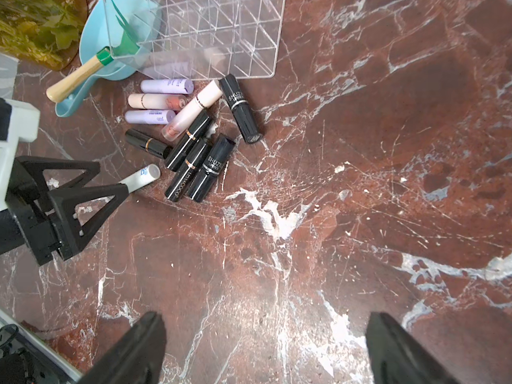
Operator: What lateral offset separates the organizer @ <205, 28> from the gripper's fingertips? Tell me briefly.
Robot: My estimate is 7.5 cm left.
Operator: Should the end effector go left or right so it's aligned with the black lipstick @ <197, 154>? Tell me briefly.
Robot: The black lipstick @ <197, 154>? left.
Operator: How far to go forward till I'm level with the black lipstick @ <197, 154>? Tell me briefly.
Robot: Close to 21.5 cm.
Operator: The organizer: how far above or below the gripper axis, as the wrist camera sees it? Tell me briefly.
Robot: 8.6 cm up relative to the gripper axis.
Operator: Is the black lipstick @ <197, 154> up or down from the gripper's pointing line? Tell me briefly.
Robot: You'd move down.
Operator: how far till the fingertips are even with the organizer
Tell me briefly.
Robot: About 30.9 cm, forward only.
